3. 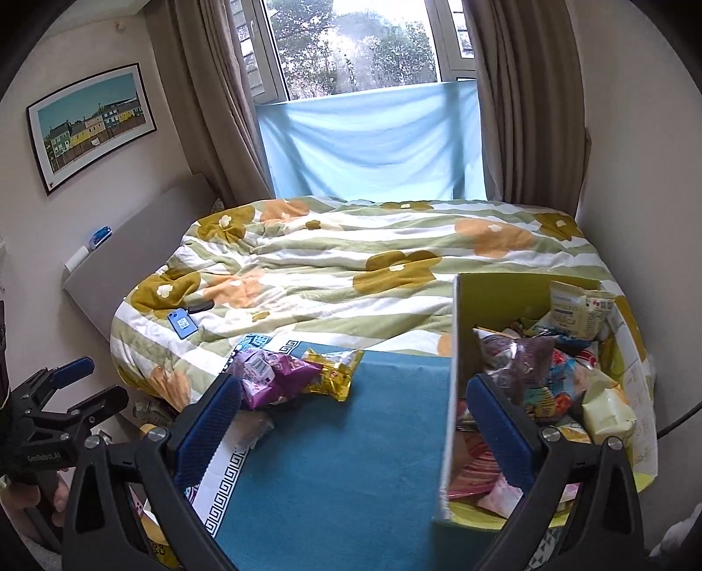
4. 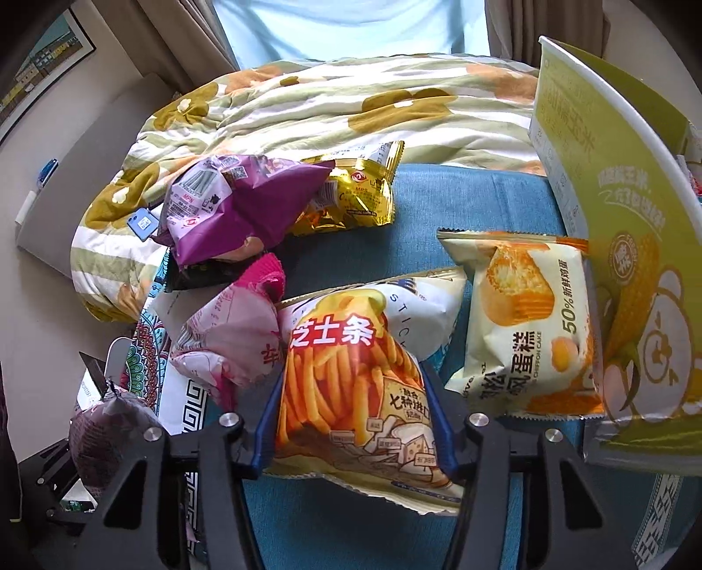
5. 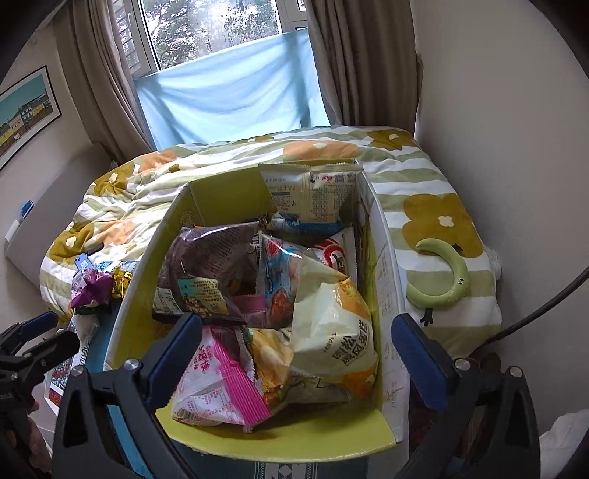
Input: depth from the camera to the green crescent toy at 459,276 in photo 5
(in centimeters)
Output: 41
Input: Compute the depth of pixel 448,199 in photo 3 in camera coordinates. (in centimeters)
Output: 136
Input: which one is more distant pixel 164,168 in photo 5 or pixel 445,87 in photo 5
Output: pixel 164,168 in photo 5
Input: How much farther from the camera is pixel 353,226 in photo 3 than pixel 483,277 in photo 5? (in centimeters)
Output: 64
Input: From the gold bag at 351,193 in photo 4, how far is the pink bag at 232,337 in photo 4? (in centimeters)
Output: 11
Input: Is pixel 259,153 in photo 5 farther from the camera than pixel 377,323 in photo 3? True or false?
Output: True.
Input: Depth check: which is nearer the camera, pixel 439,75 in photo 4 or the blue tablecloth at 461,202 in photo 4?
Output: blue tablecloth at 461,202 in photo 4
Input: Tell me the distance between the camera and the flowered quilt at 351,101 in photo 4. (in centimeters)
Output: 57
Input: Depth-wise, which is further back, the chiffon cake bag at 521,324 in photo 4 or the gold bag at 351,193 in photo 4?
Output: gold bag
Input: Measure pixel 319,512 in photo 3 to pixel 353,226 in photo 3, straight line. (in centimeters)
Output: 97
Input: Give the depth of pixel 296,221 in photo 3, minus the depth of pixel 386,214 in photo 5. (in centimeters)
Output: 54
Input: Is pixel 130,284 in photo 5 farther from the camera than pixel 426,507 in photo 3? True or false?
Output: False.
